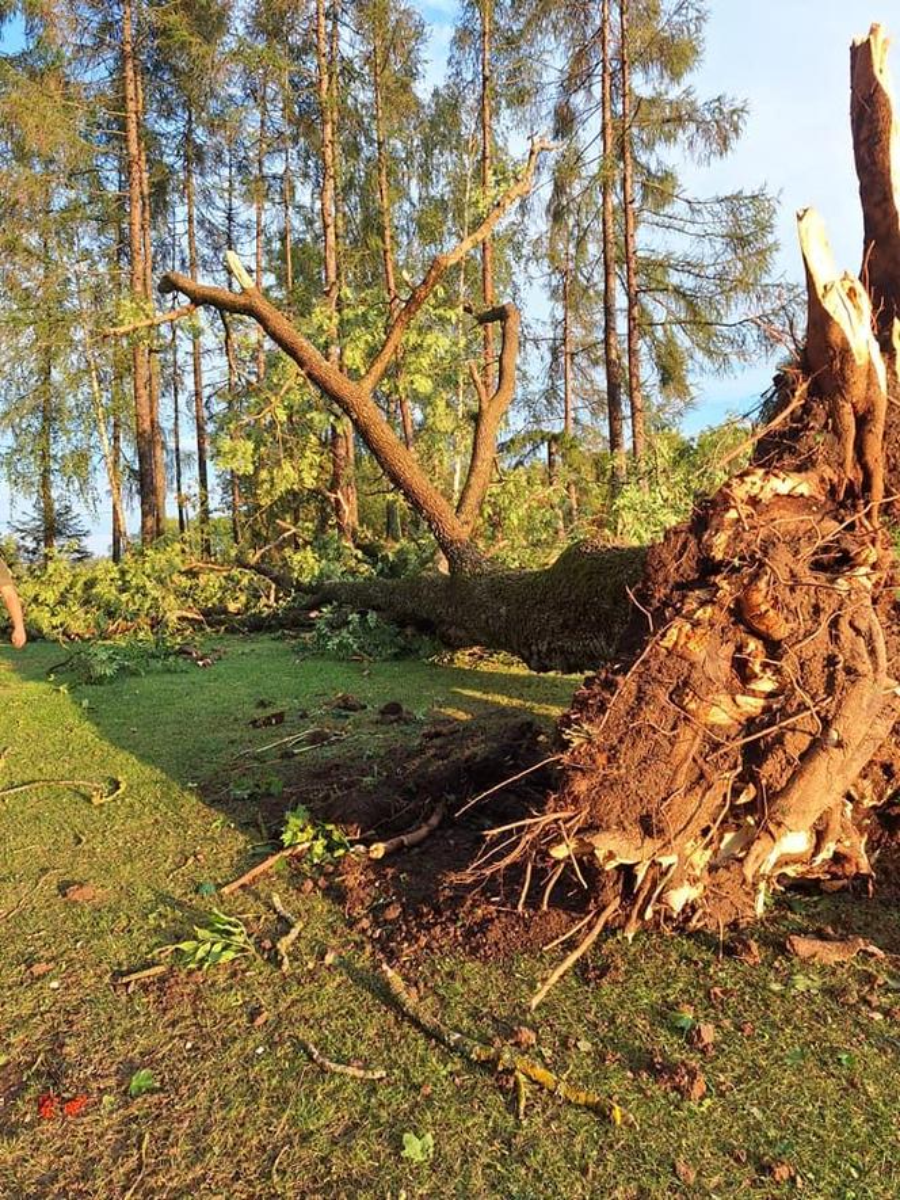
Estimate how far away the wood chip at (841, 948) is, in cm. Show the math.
Edges: (786, 949), (884, 953)
True span ≈ 30.0 cm
Span in the image = √((884 - 786)² + (953 - 949)²) = 98 px
Focal length ≈ 810 px
Distance = focal length × true span / span in the image = 810 × 30.0 / 98 = 248.0 cm
